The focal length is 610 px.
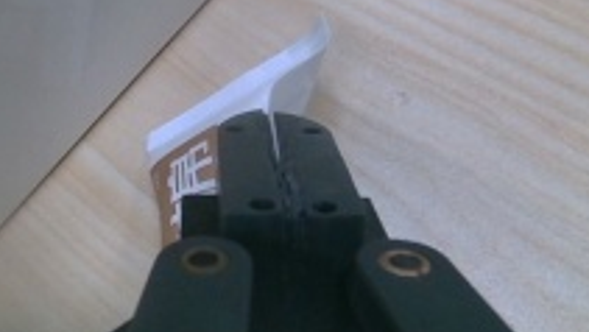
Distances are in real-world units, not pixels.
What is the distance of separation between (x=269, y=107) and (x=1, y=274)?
70 mm

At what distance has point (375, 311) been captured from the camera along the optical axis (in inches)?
2.68

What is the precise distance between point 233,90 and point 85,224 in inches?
1.73

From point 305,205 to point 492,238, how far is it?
0.169 ft

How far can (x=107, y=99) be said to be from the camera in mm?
137

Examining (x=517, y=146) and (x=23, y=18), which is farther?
(x=517, y=146)

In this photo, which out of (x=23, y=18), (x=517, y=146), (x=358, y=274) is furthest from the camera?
(x=517, y=146)

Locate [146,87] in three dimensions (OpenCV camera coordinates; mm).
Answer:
(-36, -19, 142)

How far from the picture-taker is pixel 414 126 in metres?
0.130

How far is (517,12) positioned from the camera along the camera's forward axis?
0.138 m

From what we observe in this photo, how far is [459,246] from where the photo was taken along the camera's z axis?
119 millimetres

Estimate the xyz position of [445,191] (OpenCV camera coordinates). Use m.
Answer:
(0.029, 0.005, 0.124)

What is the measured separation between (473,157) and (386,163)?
0.017m

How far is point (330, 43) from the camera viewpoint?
14.1 cm

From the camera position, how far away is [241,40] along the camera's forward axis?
14.4cm

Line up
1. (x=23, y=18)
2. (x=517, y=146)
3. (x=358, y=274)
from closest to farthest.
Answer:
(x=358, y=274) → (x=23, y=18) → (x=517, y=146)

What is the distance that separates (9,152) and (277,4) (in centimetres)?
7.2

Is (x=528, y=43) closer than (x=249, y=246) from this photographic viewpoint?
No

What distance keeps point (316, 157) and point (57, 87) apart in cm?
6.2

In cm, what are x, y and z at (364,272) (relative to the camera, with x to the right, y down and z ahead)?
(0.8, 1.2, 7.2)

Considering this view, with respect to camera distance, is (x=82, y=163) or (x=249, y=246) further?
(x=82, y=163)

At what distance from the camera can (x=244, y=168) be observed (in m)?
0.090

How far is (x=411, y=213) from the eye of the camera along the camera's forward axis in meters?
0.123
